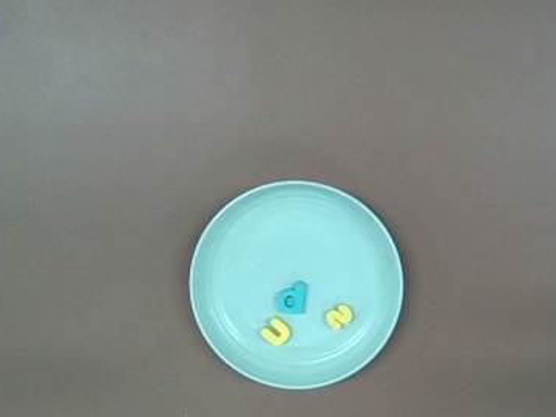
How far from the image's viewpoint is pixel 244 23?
56.3cm

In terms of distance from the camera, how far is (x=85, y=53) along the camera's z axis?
22.99 inches

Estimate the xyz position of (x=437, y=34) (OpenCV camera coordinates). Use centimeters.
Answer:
(14.6, -15.9, 54.2)

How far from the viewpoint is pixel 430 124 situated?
21.66 inches

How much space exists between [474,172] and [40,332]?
45.2 cm

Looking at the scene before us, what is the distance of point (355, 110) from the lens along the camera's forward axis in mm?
558

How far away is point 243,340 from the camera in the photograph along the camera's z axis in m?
0.581

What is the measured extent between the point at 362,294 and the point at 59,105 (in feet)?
1.095

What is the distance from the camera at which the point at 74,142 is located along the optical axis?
0.593 meters

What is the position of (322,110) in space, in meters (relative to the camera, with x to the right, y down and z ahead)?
(0.042, -0.090, 0.562)

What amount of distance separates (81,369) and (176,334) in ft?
0.344

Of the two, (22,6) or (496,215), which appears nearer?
(496,215)

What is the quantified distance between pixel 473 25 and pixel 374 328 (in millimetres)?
295

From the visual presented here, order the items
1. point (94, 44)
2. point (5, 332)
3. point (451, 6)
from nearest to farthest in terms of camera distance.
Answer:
point (451, 6), point (94, 44), point (5, 332)

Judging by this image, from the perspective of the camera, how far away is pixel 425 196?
55.6 centimetres

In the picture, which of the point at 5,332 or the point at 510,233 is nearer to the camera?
the point at 510,233

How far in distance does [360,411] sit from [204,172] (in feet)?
0.920

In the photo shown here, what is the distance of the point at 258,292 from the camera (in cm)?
57.8

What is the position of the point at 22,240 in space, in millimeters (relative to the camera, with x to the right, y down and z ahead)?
(-244, 32, 608)

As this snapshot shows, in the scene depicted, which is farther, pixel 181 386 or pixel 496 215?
pixel 181 386

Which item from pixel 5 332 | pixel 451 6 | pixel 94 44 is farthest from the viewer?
pixel 5 332

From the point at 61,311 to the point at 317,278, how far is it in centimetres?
25.5

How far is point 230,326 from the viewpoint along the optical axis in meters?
0.581
